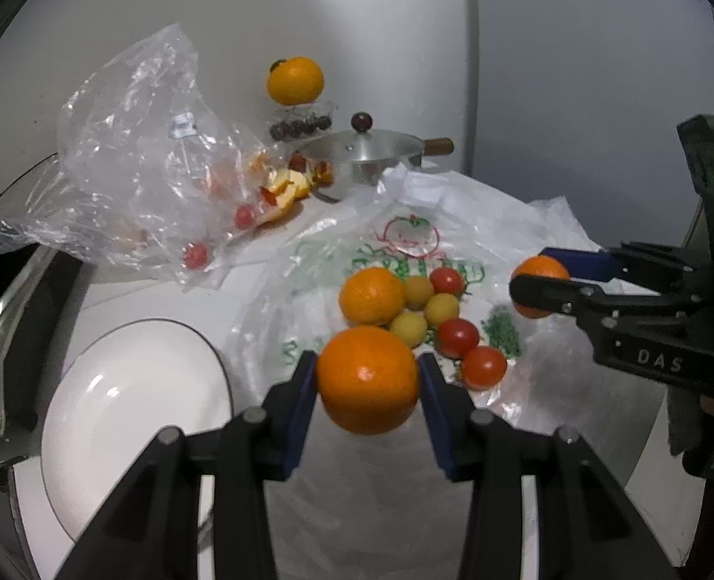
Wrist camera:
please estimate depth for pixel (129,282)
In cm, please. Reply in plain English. Pixel (129,282) has a depth from the camera of 27.7 cm.
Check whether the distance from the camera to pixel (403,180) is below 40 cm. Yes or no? Yes
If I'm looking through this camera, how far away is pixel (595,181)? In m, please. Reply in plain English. The estimated depth of pixel (595,181) from the camera is 0.359 m.
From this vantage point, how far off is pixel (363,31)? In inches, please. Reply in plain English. The estimated depth of pixel (363,31) from the camera is 18.3 in.
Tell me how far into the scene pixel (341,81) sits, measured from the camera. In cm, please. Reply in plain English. The estimated depth of pixel (341,81) from the camera is 52.3 cm.
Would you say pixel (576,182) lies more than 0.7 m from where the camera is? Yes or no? No
